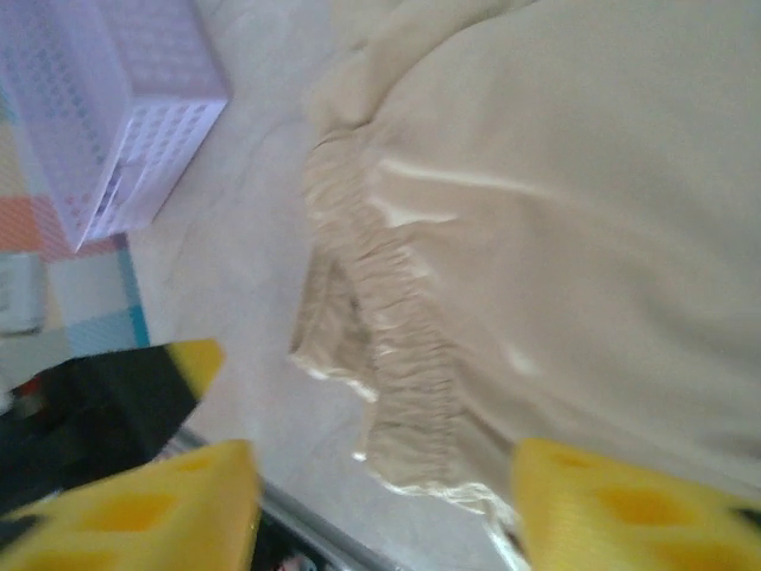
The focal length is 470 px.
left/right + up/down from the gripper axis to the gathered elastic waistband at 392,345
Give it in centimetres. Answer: right by 0.7 and down by 6.3
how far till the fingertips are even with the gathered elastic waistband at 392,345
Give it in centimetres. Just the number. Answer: 13.9
